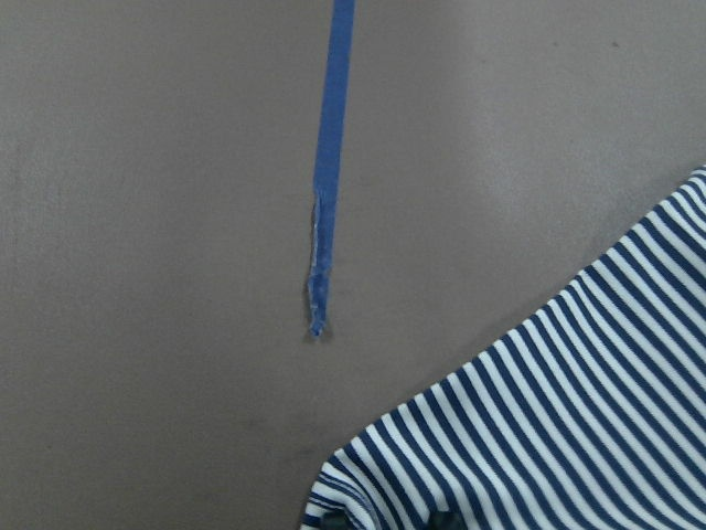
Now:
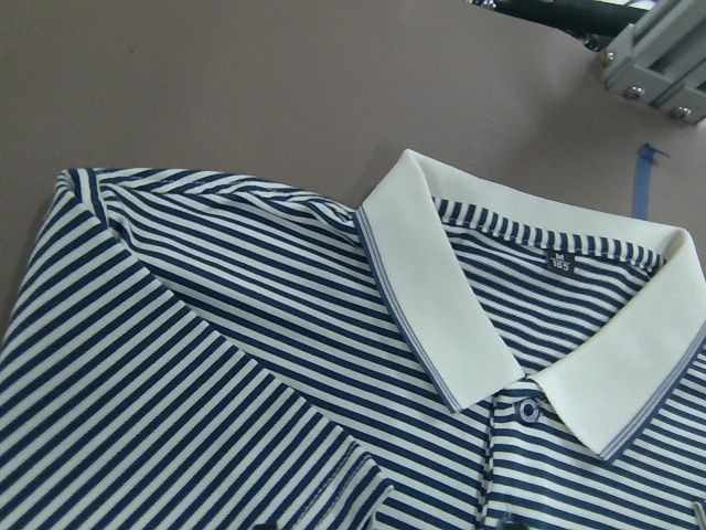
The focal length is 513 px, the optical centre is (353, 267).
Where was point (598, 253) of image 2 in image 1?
out of view
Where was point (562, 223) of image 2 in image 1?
out of view
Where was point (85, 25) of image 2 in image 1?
[558, 32]
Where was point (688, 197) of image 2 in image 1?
out of view
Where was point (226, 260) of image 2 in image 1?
out of view
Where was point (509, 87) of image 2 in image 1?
out of view
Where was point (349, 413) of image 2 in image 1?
out of view
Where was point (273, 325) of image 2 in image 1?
out of view
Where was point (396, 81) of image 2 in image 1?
out of view
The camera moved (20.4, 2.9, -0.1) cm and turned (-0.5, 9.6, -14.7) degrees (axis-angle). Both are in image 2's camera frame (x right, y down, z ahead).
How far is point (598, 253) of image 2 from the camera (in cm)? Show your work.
Match in image 1: out of view, so can't triangulate
Depth by eye ≈ 25.9 cm
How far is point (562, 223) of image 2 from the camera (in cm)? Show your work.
Match in image 1: out of view, so can't triangulate
Depth by eye ≈ 26.4 cm
